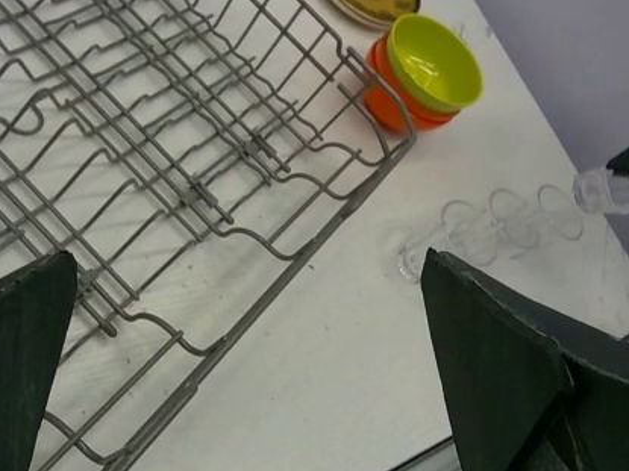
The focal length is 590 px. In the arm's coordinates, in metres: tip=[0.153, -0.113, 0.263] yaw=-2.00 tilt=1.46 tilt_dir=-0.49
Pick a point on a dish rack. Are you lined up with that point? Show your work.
Dish rack: at (43, 61)
Spot straight below the gripper: (46, 466)
Gap right in the picture ≈ -0.065 m
Gap up in the picture ≈ 0.286 m
Picture right, in the arm's axes = (cos(yaw), sin(yaw)) = (cos(-2.00), sin(-2.00)) = (-0.416, -0.909)
Picture up, in the arm's axes = (-sin(yaw), cos(yaw)) = (0.909, -0.416)
Move = gap right × picture right + gap up × picture up = -0.065 × (-0.416, -0.909) + 0.286 × (0.909, -0.416) = (0.287, -0.060) m
Target = tip + move = (0.153, -0.113) + (0.287, -0.060) = (0.440, -0.173) m
Distance to move = √(0.287² + (-0.060)²) = 0.293 m
Lined up (within 0.02 m)? 0.293 ≥ 0.02, so no
